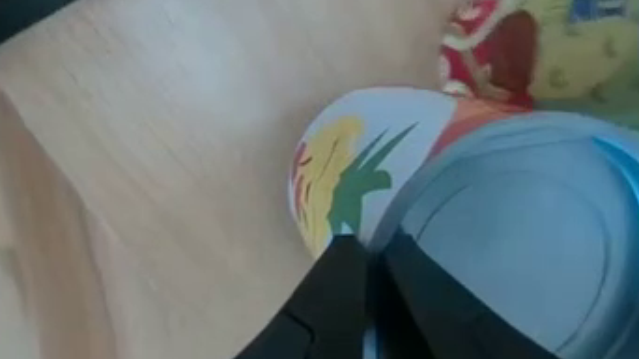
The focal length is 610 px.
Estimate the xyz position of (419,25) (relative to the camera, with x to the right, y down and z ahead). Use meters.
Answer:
(0.037, -0.057, 0.223)

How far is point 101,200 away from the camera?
0.18 m

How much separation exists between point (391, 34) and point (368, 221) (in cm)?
12.3

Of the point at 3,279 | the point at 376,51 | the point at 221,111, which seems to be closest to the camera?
the point at 221,111

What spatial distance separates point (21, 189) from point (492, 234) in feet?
0.83

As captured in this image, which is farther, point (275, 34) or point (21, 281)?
point (21, 281)

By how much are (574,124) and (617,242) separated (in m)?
0.03

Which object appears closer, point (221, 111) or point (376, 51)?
point (221, 111)

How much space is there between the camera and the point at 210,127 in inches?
7.56

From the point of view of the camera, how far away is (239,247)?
0.654ft

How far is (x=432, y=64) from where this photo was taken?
0.741 ft

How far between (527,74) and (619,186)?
2.62 inches

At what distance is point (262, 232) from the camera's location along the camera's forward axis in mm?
202

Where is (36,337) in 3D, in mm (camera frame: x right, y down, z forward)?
(-145, 81, 308)

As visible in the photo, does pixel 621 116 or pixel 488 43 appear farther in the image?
pixel 488 43

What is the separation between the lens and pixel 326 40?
207 mm

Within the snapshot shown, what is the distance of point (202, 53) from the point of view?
18.9 cm

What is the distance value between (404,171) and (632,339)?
2.47 inches

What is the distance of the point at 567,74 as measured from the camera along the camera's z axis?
0.569 feet

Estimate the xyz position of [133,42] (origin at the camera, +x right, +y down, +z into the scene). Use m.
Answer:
(-0.056, -0.041, 0.180)

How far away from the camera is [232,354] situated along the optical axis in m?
0.20

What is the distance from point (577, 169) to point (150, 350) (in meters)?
0.27

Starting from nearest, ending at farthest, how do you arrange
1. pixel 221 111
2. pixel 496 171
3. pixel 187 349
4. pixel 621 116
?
pixel 496 171 → pixel 621 116 → pixel 221 111 → pixel 187 349
